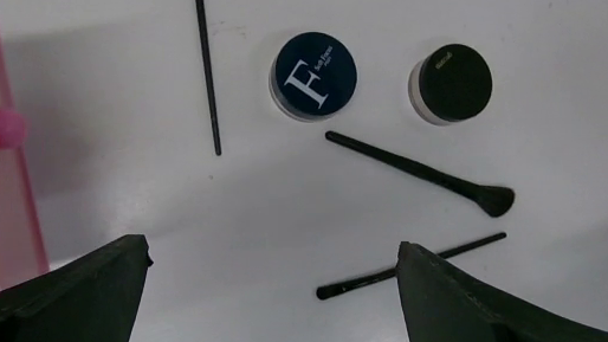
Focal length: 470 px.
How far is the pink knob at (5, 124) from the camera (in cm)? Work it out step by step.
Real size ≈ 1.8 cm
Endpoints: (5, 108), (5, 147)
Apparent size = 147 - 108 = 39 px
Depth = focal length · real size / apparent size = 470 · 1.8 / 39 = 21.7 cm
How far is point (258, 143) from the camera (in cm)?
35.8
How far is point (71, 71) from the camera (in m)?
0.329
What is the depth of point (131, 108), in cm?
33.8
